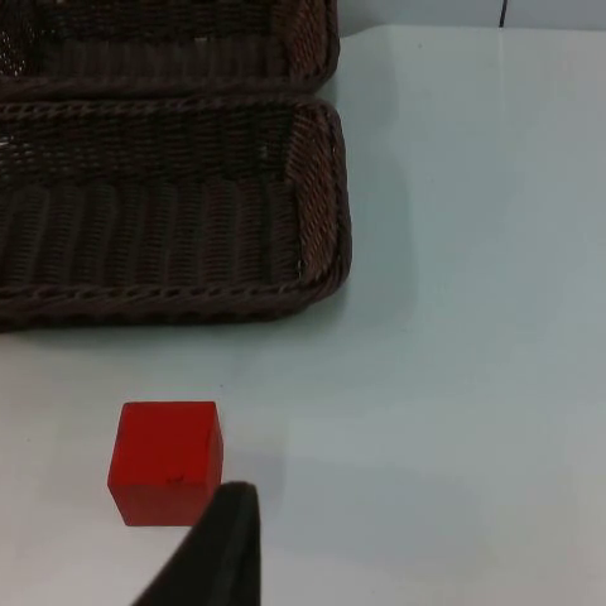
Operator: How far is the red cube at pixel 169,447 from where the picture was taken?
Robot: 38.7cm
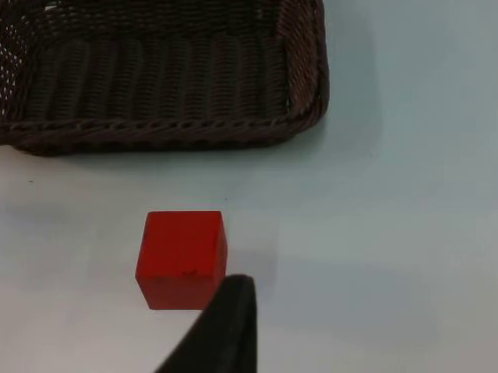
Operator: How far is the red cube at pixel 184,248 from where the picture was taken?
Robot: 38.7cm
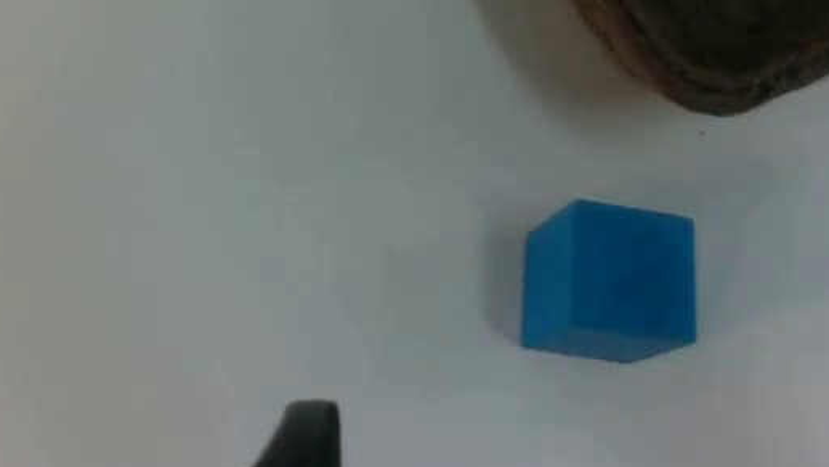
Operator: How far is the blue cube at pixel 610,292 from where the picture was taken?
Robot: 35.9cm
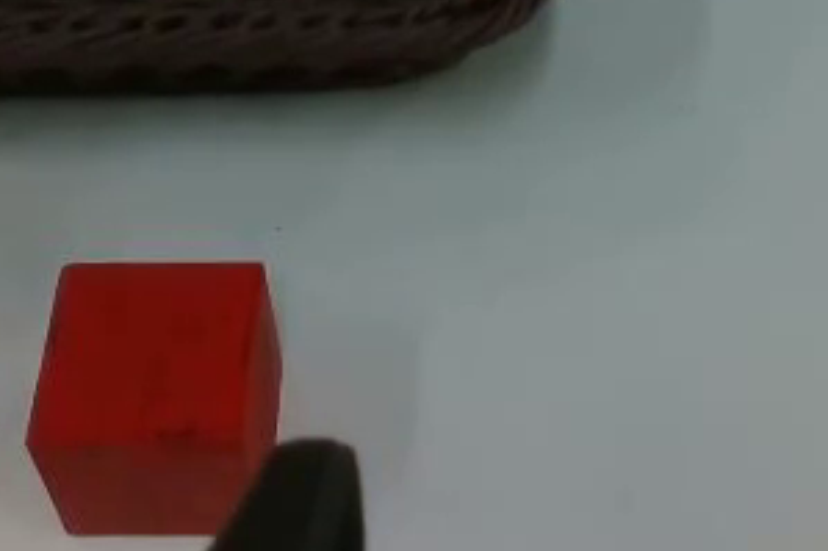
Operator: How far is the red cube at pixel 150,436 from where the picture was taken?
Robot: 37.7cm
